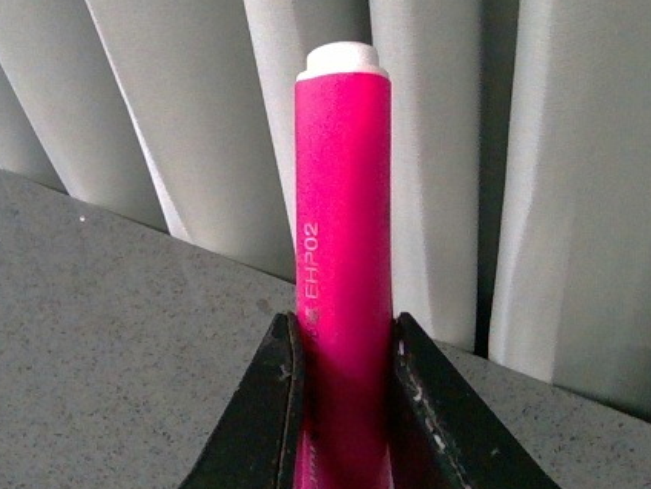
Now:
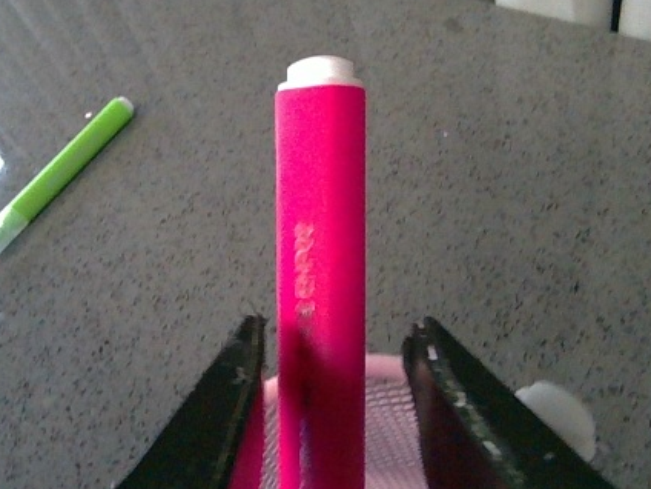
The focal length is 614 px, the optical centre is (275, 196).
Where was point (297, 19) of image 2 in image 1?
[130, 288]
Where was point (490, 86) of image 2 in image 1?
hidden
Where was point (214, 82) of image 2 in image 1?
[48, 354]
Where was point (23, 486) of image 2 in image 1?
out of view
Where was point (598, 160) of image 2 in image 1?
hidden
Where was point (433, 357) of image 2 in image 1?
on the gripper
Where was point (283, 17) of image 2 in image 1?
[118, 286]
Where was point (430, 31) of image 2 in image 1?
[246, 310]
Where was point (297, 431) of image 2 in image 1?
moved
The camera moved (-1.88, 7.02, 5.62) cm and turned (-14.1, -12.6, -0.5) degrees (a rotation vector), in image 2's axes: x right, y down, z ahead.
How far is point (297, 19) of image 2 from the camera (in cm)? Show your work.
Same point in image 1: (130, 288)
Lens distortion: small
Corrected for the turn = (130, 288) rotated by (14.1, 12.6, 0.5) degrees = (269, 134)
Shift in y = 134 - 19 = 115 px
Pixels from centre = 134 - 196 = -62 px
Depth = (focal length * move down - pixels from centre * move ahead) / shift = (614 * 7.02 - (-62) * 5.62) / 115 = (4310.28 - (-348.44)) / 115 = 4658.72 / 115 = 40.5 cm
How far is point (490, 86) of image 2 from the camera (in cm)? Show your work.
Same point in image 1: hidden, so can't triangulate
Depth: about 31.1 cm
